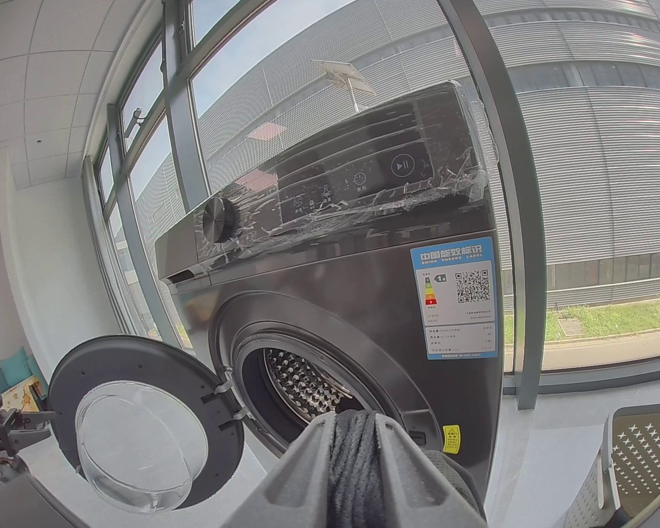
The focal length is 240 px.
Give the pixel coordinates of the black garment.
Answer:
[355, 480]

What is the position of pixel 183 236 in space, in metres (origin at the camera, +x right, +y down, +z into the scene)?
(-0.252, -0.052, 0.379)

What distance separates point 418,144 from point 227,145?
1.363 metres

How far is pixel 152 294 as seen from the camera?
2267 millimetres

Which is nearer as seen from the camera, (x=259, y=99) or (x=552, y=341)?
(x=552, y=341)

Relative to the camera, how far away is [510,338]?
0.688m

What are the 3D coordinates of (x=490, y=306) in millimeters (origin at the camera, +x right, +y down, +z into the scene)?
(134, 34, 172)

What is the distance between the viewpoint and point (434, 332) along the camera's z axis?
20.2 centimetres

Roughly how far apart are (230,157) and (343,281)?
1302mm

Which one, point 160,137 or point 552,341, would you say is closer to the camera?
point 552,341

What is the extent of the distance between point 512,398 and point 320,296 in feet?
3.113

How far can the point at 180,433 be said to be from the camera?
0.351 m

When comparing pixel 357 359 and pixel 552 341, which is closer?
pixel 357 359

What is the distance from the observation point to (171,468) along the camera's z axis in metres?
0.301

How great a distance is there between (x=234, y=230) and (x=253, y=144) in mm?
1044

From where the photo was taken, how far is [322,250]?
23.8 centimetres

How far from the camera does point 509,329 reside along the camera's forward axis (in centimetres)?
68.6

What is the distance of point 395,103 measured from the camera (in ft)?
0.580
